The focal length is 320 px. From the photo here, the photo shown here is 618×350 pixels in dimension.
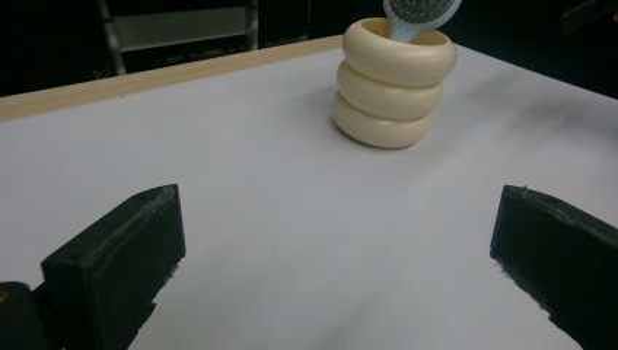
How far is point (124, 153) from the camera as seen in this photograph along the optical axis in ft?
0.867

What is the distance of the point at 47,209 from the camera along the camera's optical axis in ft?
0.696

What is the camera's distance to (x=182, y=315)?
171 mm

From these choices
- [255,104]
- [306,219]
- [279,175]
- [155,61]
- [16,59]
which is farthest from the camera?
[155,61]

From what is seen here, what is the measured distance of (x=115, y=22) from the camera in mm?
1377

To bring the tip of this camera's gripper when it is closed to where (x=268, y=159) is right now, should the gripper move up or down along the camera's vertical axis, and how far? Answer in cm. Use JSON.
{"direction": "up", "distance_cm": 2.1}

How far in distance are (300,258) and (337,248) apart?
0.089 feet

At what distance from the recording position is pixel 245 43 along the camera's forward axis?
6.214ft

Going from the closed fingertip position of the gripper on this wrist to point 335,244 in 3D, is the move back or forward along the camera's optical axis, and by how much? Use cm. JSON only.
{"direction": "forward", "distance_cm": 10.7}

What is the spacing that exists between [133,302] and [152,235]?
1.4 cm

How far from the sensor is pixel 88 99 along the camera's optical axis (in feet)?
1.174

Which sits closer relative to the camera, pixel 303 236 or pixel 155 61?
pixel 303 236

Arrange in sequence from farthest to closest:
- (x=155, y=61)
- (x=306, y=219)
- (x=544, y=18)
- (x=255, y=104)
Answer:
(x=155, y=61) > (x=544, y=18) > (x=255, y=104) > (x=306, y=219)

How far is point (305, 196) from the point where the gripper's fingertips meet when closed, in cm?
14.1

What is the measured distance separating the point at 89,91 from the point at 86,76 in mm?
1070

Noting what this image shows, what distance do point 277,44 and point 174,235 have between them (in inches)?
97.57

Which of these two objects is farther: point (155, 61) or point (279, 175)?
point (155, 61)

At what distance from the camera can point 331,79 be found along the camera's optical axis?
0.427m

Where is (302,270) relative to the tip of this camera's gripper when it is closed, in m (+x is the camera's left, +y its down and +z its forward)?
(0.014, 0.053, 0.088)

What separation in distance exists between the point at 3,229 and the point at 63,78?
1.311 meters

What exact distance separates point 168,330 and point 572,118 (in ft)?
1.734

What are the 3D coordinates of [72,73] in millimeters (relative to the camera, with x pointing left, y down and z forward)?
(901, -385, 1192)

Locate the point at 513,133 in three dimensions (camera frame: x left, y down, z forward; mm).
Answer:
(-244, -50, 375)

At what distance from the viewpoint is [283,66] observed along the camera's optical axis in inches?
17.37

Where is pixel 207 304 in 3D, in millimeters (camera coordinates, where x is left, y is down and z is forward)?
(57, 73, 178)

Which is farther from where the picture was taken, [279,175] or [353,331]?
[279,175]

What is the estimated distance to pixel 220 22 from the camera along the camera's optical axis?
1.699 metres
